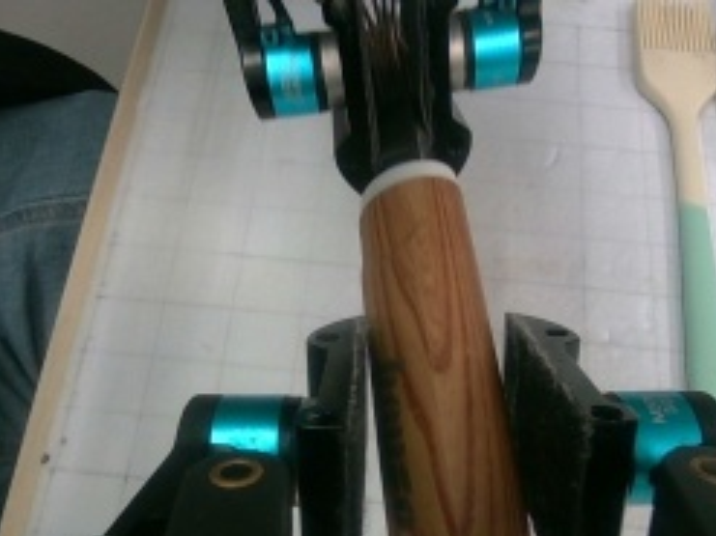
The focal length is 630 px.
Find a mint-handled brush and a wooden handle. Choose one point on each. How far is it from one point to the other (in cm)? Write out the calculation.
Mint-handled brush: pixel (676, 42), depth: about 24.5 cm
Wooden handle: pixel (459, 528), depth: about 7.7 cm
Difference across the image: about 18.0 cm
Depth difference = 24.5 - 7.7 = 16.8 cm
Straight-line distance = sqrt(difference across the image^2 + depth difference^2) = sqrt(18.0^2 + 16.8^2) = 24.6 cm
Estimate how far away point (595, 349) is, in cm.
20.8
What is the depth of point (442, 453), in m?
0.081
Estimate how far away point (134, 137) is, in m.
0.235
